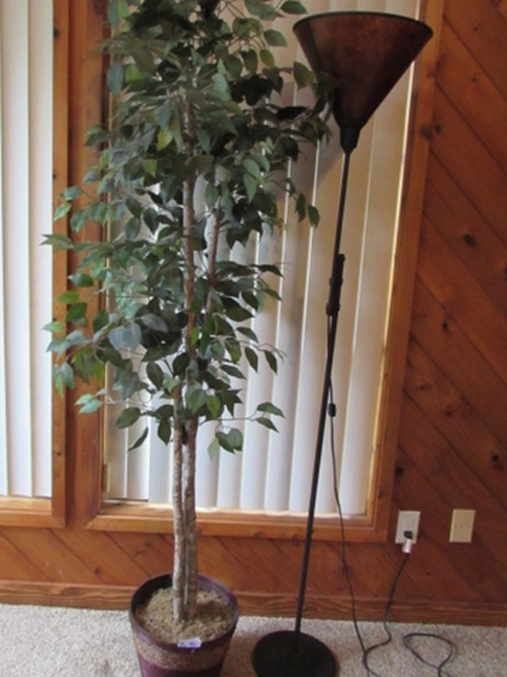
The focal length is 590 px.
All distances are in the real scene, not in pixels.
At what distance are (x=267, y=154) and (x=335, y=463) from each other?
0.97 m

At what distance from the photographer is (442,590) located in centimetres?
190

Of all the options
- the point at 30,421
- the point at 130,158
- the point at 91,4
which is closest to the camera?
the point at 130,158

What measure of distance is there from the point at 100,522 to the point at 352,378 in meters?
0.88

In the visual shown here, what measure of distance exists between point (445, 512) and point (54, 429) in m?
1.21

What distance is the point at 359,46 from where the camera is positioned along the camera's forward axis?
127 cm

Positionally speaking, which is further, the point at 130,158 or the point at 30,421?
the point at 30,421

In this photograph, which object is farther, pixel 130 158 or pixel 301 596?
pixel 301 596

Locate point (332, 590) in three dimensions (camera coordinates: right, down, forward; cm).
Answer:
(25, 79, 189)

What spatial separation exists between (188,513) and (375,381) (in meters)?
0.68

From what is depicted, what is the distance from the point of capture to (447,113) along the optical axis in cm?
160

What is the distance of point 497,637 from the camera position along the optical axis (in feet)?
6.11

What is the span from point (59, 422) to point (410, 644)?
48.9 inches

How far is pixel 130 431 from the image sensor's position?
1793 millimetres

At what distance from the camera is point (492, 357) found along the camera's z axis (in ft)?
5.76

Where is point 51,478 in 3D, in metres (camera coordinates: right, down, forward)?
(-0.61, 0.42, 1.79)

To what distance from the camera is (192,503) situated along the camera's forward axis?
1521 millimetres

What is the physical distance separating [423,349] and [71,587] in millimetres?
1301

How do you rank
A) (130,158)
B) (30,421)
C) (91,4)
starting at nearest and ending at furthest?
1. (130,158)
2. (91,4)
3. (30,421)

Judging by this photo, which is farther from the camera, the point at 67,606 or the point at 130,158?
the point at 67,606

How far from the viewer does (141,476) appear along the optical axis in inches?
72.7

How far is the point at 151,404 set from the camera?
175 cm

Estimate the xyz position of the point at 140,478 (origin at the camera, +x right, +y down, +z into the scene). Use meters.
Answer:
(-0.35, 0.44, 1.85)
